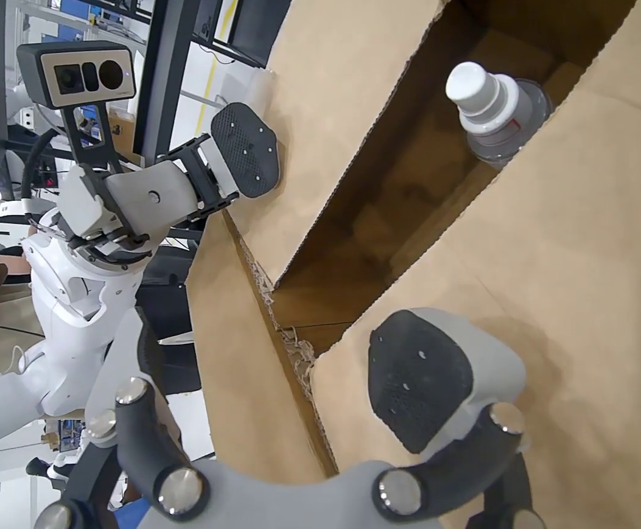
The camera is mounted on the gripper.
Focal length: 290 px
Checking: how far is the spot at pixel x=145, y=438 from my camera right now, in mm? 64 mm
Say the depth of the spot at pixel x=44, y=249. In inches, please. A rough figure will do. 10 in
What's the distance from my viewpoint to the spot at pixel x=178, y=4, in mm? 452 mm
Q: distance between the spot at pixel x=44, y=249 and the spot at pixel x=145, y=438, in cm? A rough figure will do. 30 cm
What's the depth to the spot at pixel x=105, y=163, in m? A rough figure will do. 0.20 m
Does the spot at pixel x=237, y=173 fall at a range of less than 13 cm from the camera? no
